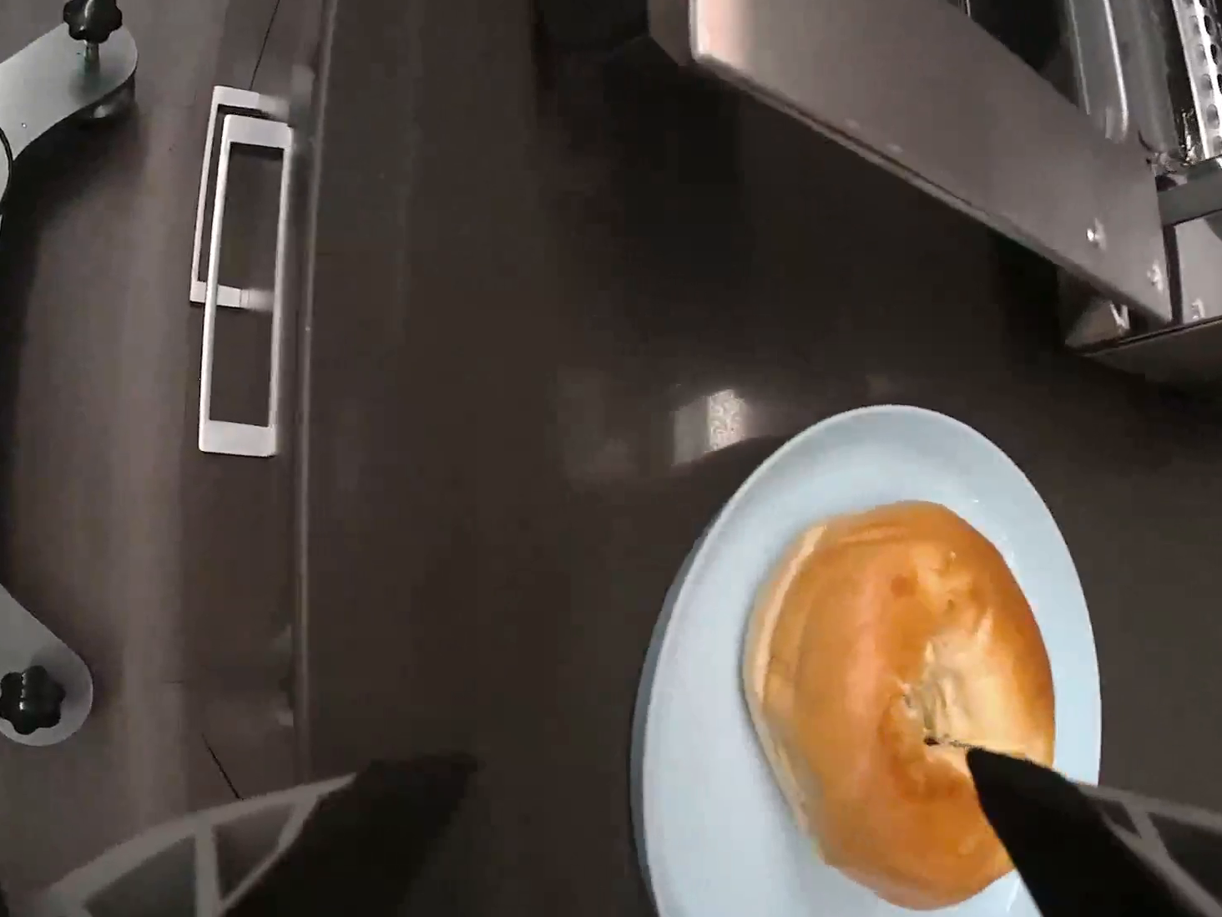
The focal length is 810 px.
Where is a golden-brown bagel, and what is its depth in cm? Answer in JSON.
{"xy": [898, 654], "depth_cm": 18.2}
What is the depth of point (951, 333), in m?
0.27
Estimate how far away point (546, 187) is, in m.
0.18
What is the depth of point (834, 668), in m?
0.18
